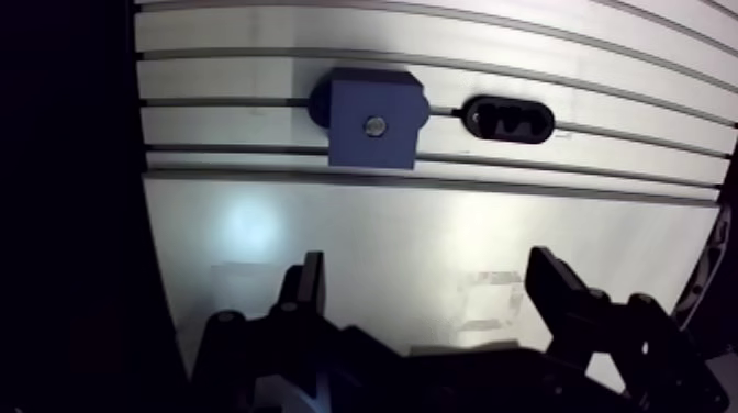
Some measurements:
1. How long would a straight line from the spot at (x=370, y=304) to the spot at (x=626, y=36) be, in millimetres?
443 millimetres.
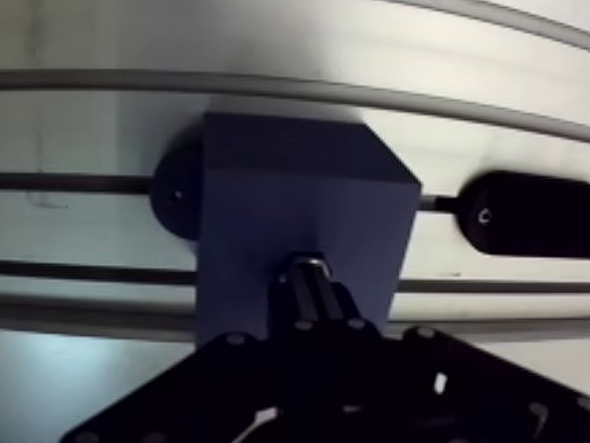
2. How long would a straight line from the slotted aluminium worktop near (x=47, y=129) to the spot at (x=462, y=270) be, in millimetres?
229 millimetres.
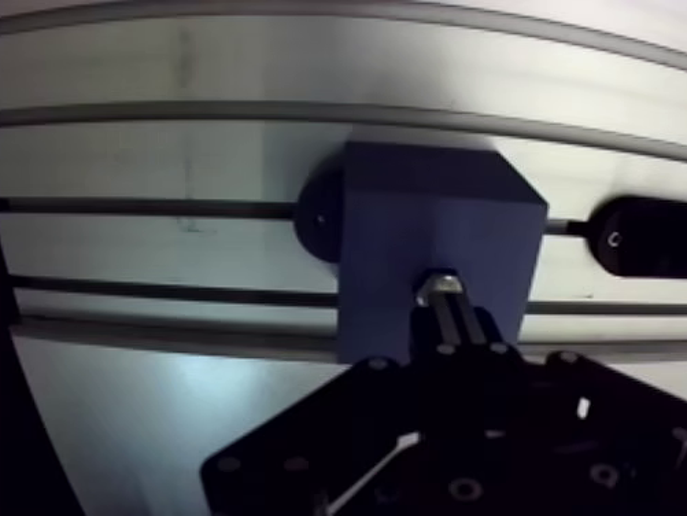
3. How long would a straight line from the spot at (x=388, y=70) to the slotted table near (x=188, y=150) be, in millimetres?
101 millimetres.
